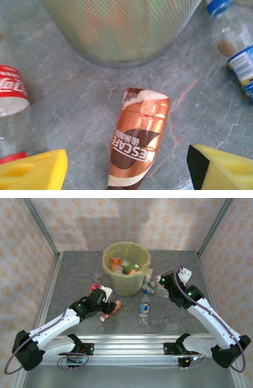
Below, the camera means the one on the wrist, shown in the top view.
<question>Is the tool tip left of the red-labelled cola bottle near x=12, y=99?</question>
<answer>No.</answer>
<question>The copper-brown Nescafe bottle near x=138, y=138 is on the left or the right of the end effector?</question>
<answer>Right, that's it.</answer>
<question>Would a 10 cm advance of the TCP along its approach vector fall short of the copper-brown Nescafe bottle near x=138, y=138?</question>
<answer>No.</answer>
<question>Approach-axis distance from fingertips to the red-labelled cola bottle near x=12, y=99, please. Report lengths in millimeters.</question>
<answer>Roughly 93 mm ahead of the tips.</answer>
